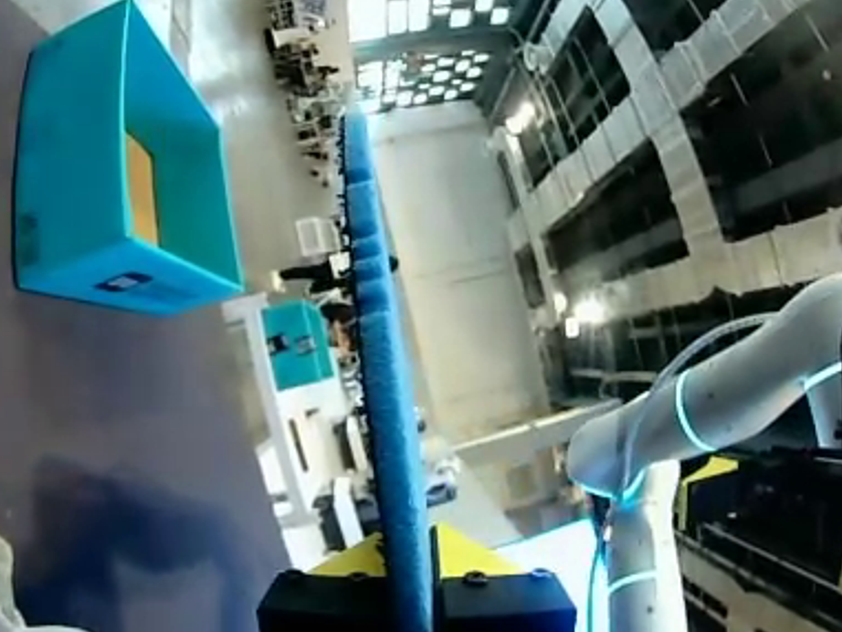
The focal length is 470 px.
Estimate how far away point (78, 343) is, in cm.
41.0
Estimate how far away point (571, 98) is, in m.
7.755
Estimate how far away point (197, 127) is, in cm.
63.9
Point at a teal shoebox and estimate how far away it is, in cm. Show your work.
Pixel: (297, 330)
Opposite edges: (290, 304), (306, 384)
Size in the image = √((306 − 290)² + (384 − 304)²) = 82 px
Actual size ≈ 27.5 cm
Distance from the camera = focal length × actual size ÷ size in the image = 470 × 27.5 ÷ 82 = 157.6 cm
